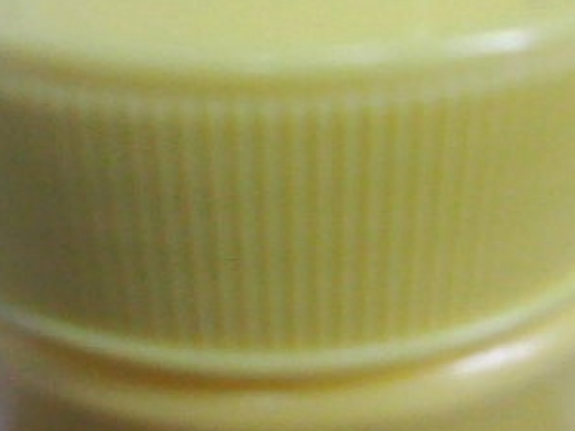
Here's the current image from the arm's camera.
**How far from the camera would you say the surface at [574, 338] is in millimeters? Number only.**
68

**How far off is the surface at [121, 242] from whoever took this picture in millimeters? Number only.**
55

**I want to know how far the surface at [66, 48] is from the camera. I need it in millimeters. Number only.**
52

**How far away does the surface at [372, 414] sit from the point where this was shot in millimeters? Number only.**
60

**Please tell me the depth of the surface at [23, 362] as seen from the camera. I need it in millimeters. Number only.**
64

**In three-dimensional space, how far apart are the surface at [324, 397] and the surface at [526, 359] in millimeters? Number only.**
16

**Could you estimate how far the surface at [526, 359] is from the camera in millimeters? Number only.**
66

